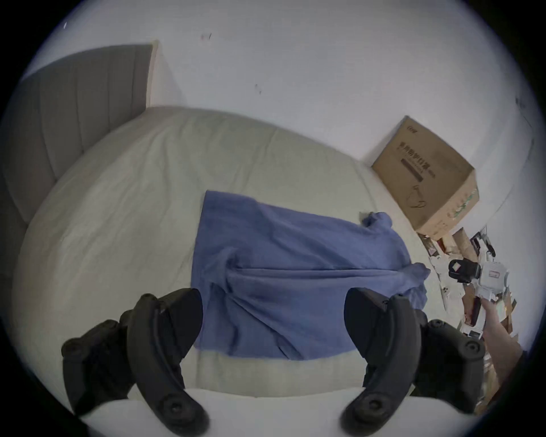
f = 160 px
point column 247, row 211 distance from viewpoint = 31.6 cm.
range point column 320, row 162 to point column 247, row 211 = 46.6 cm.
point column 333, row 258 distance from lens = 31.5 cm.
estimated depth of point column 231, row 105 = 69.1 cm.
